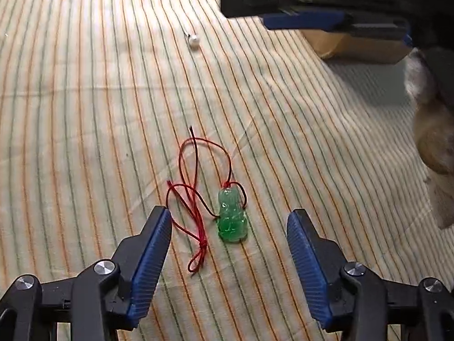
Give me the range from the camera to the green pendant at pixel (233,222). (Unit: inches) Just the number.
6.0

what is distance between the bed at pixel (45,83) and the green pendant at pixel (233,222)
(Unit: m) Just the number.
0.149

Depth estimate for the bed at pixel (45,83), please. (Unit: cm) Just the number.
15.4

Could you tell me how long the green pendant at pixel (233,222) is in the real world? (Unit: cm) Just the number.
3.3

